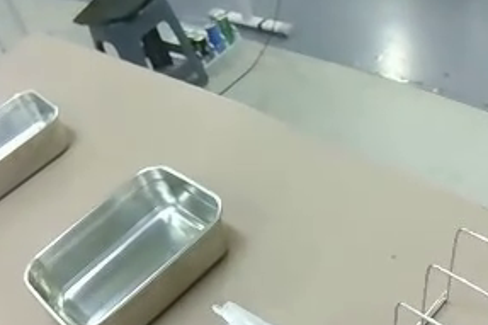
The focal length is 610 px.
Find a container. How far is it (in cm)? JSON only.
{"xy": [136, 252], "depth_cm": 63.6}
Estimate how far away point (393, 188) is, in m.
0.575
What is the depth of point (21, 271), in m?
0.680
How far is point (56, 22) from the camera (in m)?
3.548
